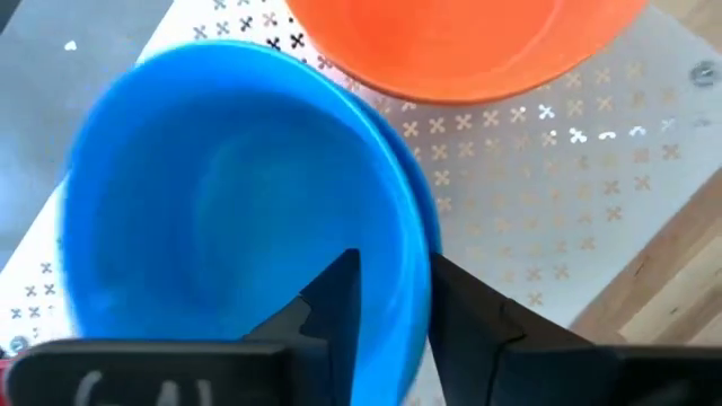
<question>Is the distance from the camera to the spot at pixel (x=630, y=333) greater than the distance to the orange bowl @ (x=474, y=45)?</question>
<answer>yes</answer>
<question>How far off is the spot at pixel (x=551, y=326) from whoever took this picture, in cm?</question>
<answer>Approximately 6.4 centimeters.</answer>
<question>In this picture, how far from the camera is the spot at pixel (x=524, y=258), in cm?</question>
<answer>Close to 16.1 centimeters.</answer>
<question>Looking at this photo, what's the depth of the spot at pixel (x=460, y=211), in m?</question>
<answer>0.163 meters, roughly.</answer>
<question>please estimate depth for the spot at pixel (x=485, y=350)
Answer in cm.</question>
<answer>Close to 6.4 centimeters.</answer>
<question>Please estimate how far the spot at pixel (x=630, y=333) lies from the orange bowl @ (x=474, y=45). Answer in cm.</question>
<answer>About 29.1 centimeters, straight-line.</answer>
